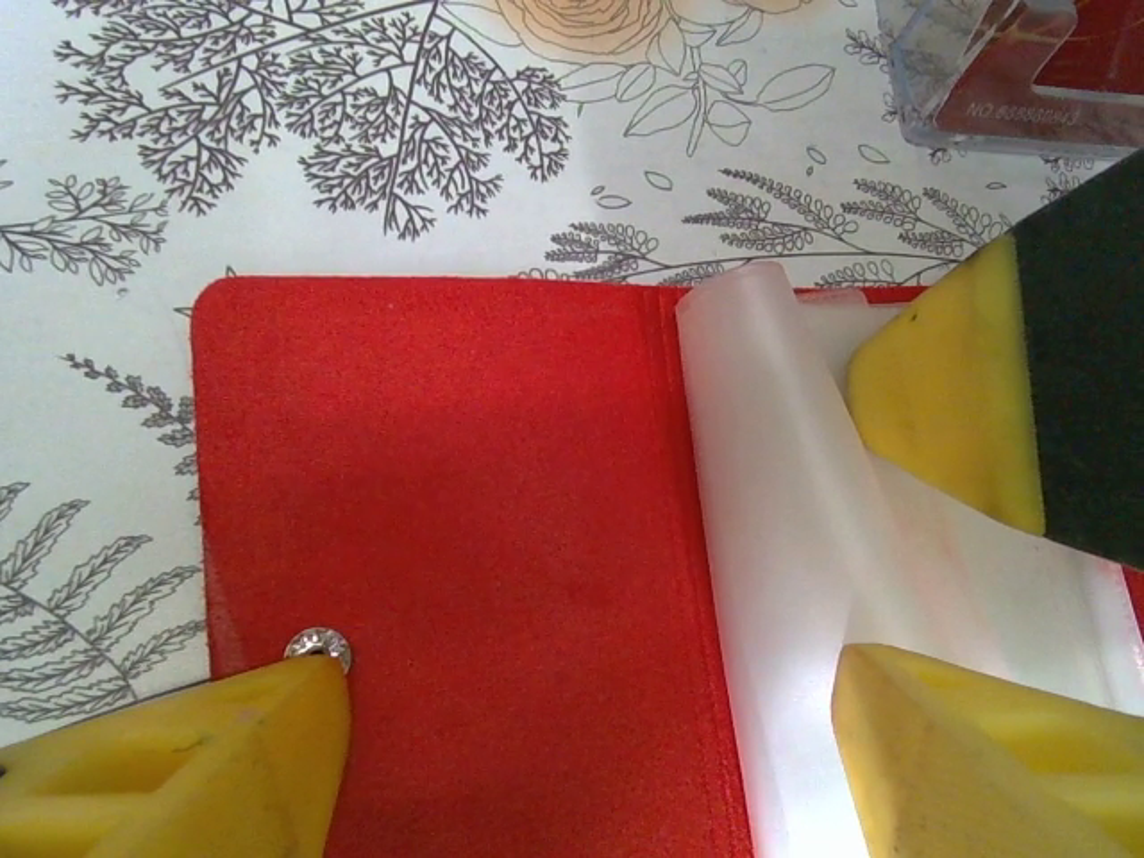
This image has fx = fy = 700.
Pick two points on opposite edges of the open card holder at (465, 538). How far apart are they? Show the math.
True size ≈ 14.1 cm
Edges: (207, 576), (1073, 553)
Apparent size = √((1073 − 207)² + (576 − 553)²) = 866 px
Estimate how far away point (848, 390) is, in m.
0.115
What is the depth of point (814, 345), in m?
0.112
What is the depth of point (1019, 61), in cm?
13.2
